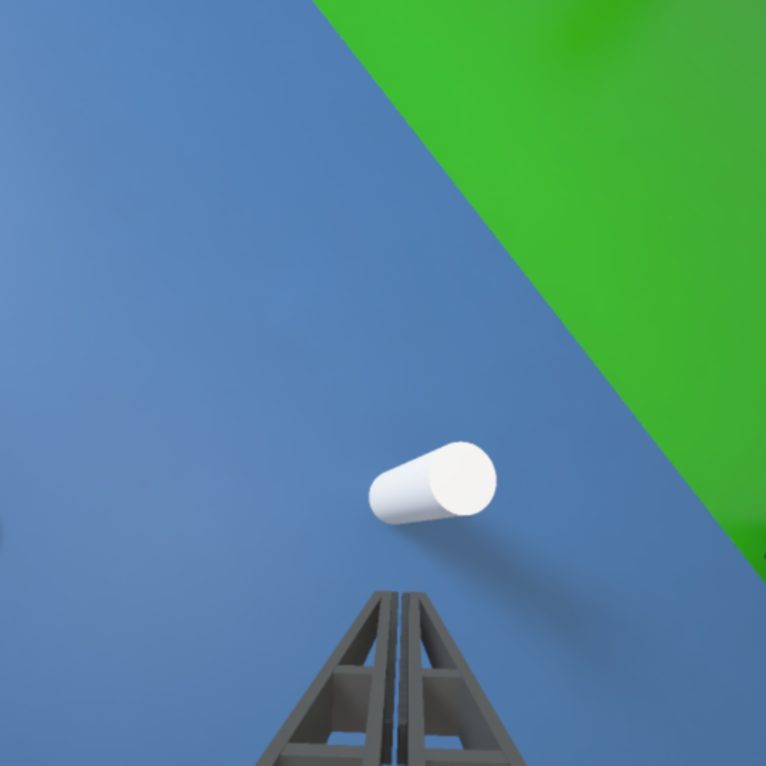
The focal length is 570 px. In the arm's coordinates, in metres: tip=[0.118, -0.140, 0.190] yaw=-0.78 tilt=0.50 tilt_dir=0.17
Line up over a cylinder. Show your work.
Cylinder: at (434, 485)
Spot straight below the gripper: (298, 575)
Error right in the image ≈ 0.033 m
Error up in the image ≈ 0.034 m
Image right, in the arm's axes = (cos(yaw), sin(yaw)) = (cos(-0.78), sin(-0.78)) = (0.711, -0.703)
Image up, in the arm's axes = (-sin(yaw), cos(yaw)) = (0.703, 0.711)
Move = error right × image right + error up × image up = 0.033 × (0.711, -0.703) + 0.034 × (0.703, 0.711) = (0.047, 0.001) m
Goal = tip + move = (0.118, -0.140) + (0.047, 0.001) = (0.165, -0.139) m
Distance to move = √(0.047² + 0.001²) = 0.047 m
Lined up already (within 0.02 m)? 0.047 ≥ 0.02, so no
